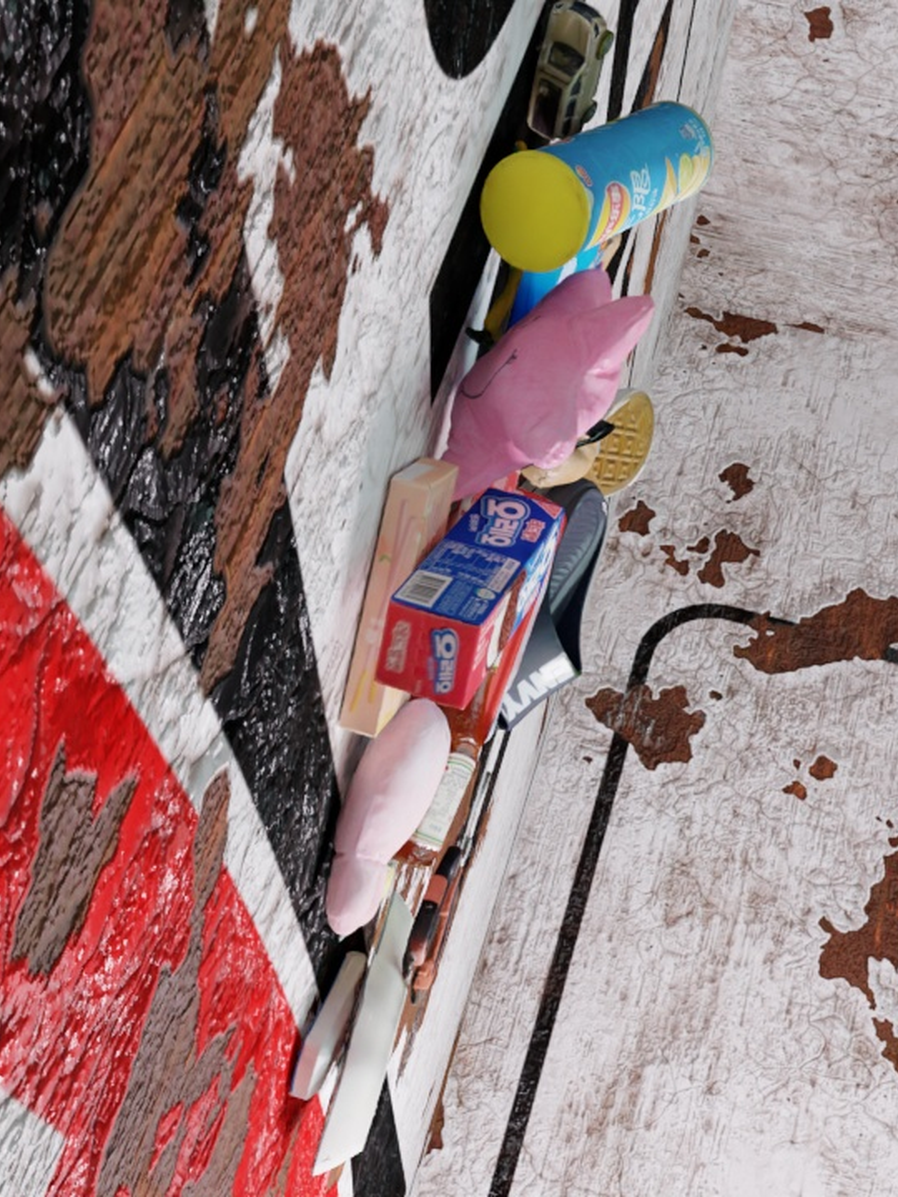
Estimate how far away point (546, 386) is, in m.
0.92
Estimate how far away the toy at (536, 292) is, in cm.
124.7
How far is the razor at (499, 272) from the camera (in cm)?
98.4
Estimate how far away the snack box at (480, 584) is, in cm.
91.3
